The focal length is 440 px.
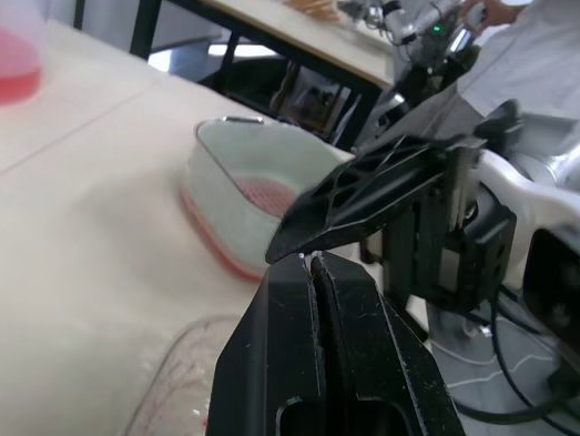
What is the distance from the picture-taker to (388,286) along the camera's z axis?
16.9cm

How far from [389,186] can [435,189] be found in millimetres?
16

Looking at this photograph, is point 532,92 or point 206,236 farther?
point 532,92

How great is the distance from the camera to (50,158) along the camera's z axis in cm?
37.1

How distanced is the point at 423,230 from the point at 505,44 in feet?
3.23

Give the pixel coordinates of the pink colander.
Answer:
(268, 198)

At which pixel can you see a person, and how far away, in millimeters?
(567,32), 929 millimeters

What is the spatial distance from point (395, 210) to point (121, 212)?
26.3 cm

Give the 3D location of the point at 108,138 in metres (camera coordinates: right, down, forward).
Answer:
(-0.181, -0.079, 0.431)

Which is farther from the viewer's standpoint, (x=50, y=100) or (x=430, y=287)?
(x=50, y=100)

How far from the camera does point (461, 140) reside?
0.526 feet

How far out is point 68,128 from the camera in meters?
0.42

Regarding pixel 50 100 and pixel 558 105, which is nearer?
pixel 50 100

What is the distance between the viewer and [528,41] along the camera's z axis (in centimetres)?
94.8

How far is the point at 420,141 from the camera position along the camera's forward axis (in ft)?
0.54

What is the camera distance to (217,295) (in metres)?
0.32

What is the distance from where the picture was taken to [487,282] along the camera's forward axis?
163 mm

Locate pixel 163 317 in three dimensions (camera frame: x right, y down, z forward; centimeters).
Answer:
(-8.3, 6.6, 28.1)

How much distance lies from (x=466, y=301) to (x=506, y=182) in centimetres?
4.6
